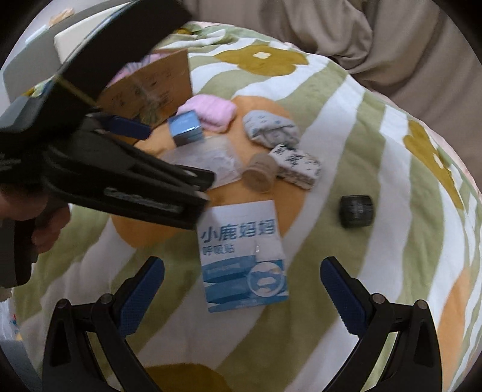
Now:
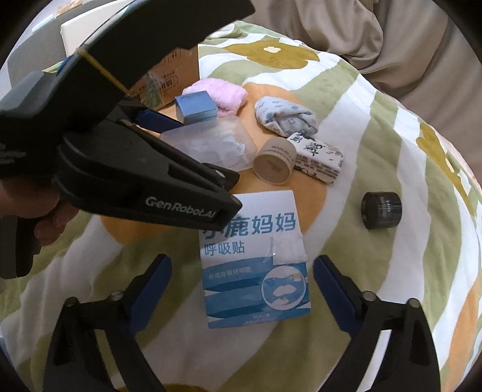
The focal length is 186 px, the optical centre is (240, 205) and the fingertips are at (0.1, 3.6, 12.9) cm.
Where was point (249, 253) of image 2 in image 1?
[237, 253]
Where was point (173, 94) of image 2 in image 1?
[169, 111]
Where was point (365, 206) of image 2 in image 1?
[341, 208]
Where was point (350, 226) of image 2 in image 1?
[327, 226]
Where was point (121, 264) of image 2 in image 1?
[135, 265]
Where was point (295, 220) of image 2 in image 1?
[274, 225]
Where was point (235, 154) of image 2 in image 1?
[226, 169]
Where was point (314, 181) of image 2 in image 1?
[294, 189]
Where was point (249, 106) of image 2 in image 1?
[238, 120]
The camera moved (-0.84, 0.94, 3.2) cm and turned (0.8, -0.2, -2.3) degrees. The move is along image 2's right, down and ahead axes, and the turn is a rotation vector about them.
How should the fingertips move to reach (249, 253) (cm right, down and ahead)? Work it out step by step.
Same point in image 1: (237, 253)
Lens distortion: small
With the camera's turn undone = (237, 253) rotated by (-0.8, 0.2, 2.3) degrees = (236, 256)
Parallax in x = 236 − 249 = -13 px
Pixels from centre = 236 − 240 = -4 px
Depth = (focal length × move right − pixels from centre × move ahead) / parallax = (186 × (-0.84) − (-4) × 3.2) / (-13) = (-156.24 − (-12.8)) / (-13) = -143.44 / (-13) = 11.0 cm
Right of the camera = (x − centre x) × depth / focal length = (249 − 240) × 11.0 / 186 = 0.5 cm
Down from the camera = (y − centre y) × depth / focal length = (253 − 205) × 11.0 / 186 = 2.8 cm
From the fingertips = (right, down, depth) − fingertips = (0.5, 2.8, 11.0) − (0.1, 3.6, 12.9) = (0.4, -0.8, -1.9) cm
Between the fingers? maybe
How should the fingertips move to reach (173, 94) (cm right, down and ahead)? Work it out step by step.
Same point in image 1: (169, 111)
Lens distortion: too large to triangulate
Depth by eye ≈ 21.7 cm
Right of the camera ≈ -9.6 cm
Down from the camera ≈ -15.8 cm
From the fingertips = (right, down, depth) − fingertips = (-9.6, -15.8, 21.7) − (0.1, 3.6, 12.9) = (-9.7, -19.4, 8.8) cm
Between the fingers? no
